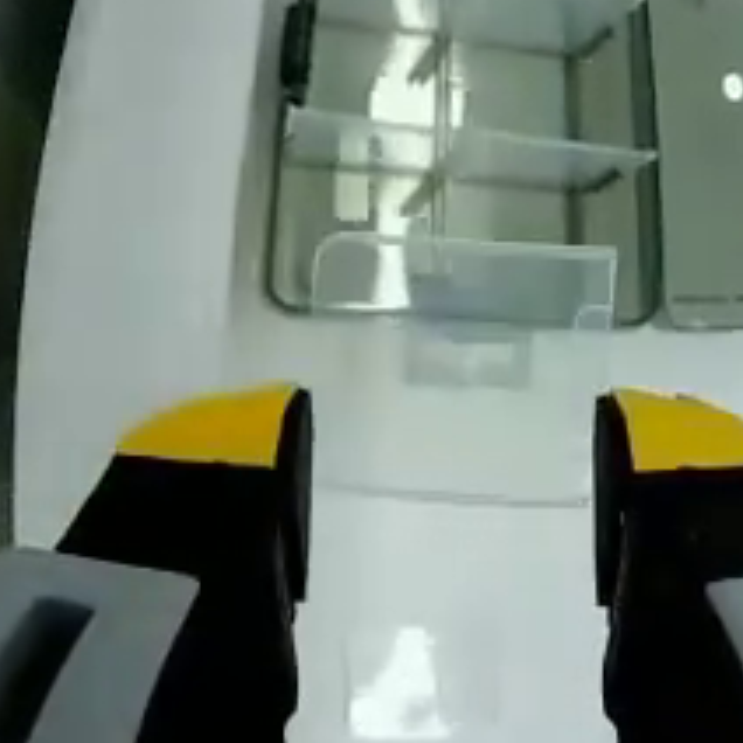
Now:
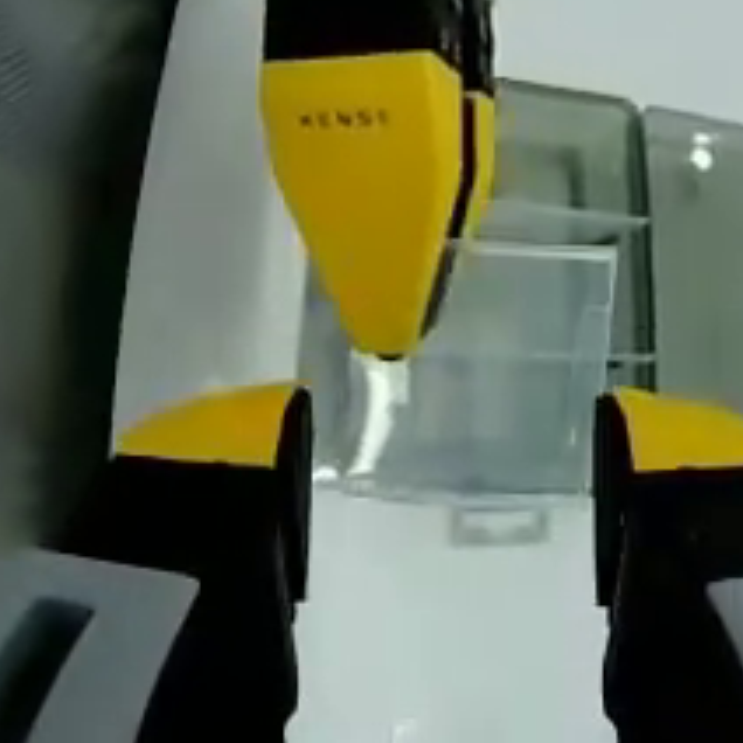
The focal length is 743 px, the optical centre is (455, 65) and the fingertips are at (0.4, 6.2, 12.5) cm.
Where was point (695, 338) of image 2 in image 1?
[706, 145]
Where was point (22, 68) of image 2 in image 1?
out of view
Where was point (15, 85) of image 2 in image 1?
out of view
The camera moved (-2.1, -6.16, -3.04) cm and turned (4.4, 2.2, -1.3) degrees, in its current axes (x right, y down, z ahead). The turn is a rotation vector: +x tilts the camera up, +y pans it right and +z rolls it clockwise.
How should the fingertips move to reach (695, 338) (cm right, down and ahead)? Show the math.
Same point in image 1: (706, 145)
Lens distortion: too large to triangulate
Estimated depth ≈ 28.7 cm
Right of the camera ≈ 10.1 cm
Down from the camera ≈ 11.5 cm
Offset = (right, down, depth) − fingertips = (10.1, 11.5, 28.7) − (0.4, 6.2, 12.5) = (9.7, 5.3, 16.2) cm
If I closed now, would that point be between the fingertips? no
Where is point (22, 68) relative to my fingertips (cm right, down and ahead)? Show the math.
Same point in image 1: out of view, so can't triangulate
Estimated depth ≈ 23.5 cm
Right of the camera ≈ -15.6 cm
Down from the camera ≈ 0.1 cm
Offset = (right, down, depth) − fingertips = (-15.6, 0.1, 23.5) − (0.4, 6.2, 12.5) = (-16.0, -6.1, 11.0) cm
If I closed now, would that point be between the fingertips? no
